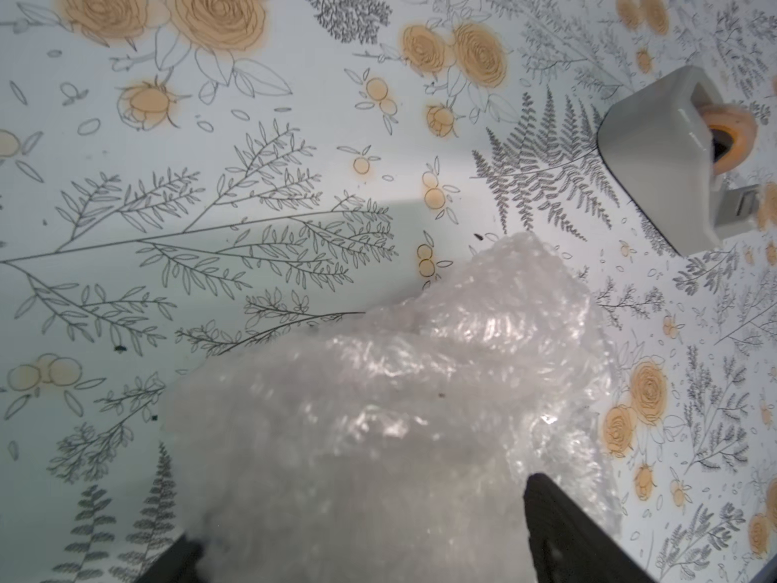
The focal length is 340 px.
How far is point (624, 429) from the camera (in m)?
0.218
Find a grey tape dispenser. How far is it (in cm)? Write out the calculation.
Pixel: (656, 156)
Edges: (640, 89), (724, 239)
Size in pixels = sqrt((724 - 640)**2 + (239 - 89)**2) = 172 px
Actual size ~ 11.7 cm
Depth = focal length * actual size / size in pixels = 340 * 11.7 / 172 = 23.1 cm
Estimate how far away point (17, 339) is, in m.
0.112
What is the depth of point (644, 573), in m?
0.062
